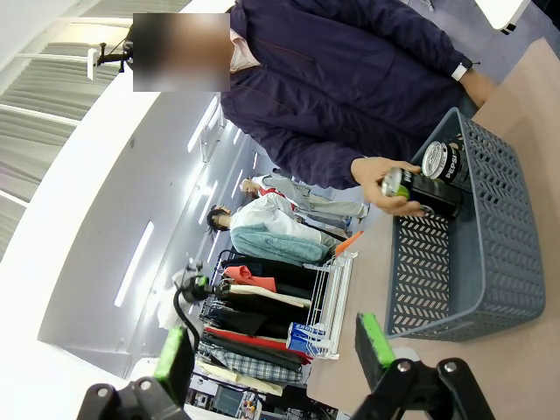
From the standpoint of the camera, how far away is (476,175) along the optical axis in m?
0.344

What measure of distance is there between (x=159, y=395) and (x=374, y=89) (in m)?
0.665

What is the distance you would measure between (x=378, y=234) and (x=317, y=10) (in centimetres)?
68.4

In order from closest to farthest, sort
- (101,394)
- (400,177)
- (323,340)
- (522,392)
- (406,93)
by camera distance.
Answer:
(101,394), (522,392), (400,177), (406,93), (323,340)

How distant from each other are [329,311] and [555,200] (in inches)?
37.12

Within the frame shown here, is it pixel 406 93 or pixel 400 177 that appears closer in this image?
pixel 400 177

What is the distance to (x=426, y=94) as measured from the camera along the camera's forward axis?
23.45 inches

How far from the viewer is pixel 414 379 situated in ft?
0.284

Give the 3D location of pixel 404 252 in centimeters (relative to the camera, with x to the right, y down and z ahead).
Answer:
(20.9, 6.1, 50.3)

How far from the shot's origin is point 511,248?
29.5 centimetres

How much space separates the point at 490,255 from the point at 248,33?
0.629m

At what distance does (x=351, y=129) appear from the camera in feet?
2.223

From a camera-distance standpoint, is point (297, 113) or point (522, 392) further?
point (297, 113)

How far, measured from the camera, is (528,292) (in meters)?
0.277

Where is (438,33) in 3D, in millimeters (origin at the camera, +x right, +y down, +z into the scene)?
(330, -381, 525)

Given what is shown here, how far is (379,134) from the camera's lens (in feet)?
2.219

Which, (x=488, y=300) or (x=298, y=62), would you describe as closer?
(x=488, y=300)

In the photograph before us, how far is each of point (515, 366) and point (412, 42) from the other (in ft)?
1.983

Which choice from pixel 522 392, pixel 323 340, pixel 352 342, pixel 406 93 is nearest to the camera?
pixel 522 392

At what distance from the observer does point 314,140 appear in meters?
0.727

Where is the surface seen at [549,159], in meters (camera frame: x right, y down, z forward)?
(0.381, -0.080, 0.326)

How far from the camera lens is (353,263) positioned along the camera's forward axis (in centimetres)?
113.5

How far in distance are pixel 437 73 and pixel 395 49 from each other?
4.31 inches
